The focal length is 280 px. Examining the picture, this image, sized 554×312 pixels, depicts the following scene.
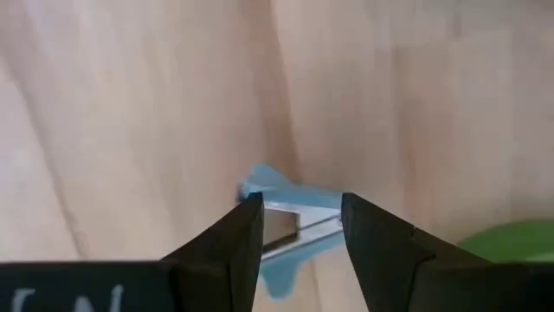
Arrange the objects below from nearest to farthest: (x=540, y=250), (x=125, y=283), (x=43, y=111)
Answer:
(x=125, y=283) → (x=540, y=250) → (x=43, y=111)

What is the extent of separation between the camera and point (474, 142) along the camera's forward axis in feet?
0.40

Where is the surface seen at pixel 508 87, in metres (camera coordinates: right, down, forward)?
(0.096, -0.030, 0.116)

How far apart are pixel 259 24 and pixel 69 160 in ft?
0.41

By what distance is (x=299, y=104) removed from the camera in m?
0.13

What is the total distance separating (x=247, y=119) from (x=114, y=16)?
0.256 feet

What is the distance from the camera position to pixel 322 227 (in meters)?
0.12

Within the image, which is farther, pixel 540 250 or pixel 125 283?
pixel 540 250

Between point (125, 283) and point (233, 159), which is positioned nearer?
point (125, 283)

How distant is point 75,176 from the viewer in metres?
0.15

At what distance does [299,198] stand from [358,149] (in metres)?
0.04

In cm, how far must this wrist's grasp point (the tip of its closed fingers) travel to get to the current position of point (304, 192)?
1.6

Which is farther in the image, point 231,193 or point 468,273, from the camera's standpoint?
point 231,193

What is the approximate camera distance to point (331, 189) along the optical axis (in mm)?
136

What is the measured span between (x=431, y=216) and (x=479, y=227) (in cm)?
2.2

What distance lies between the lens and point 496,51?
0.11m

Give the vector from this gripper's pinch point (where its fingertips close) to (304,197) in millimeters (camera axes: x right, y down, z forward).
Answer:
(1, -3, 12)

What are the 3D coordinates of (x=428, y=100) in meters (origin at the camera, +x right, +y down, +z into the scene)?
(0.065, -0.025, 0.121)

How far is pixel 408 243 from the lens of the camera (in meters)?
0.07

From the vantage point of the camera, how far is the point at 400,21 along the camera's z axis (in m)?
0.12

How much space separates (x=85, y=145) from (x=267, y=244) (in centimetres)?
11.0

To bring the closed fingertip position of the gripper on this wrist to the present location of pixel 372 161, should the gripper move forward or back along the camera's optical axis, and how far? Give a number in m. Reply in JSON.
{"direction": "forward", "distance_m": 0.021}

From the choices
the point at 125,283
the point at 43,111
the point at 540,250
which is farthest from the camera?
the point at 43,111

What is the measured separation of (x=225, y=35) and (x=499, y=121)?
0.412 ft

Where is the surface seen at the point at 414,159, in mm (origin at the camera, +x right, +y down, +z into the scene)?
(62, 0, 128)

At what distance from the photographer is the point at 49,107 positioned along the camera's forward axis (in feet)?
0.47

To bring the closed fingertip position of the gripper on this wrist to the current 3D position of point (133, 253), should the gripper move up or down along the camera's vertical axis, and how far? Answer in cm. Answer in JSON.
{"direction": "down", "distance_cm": 3.5}
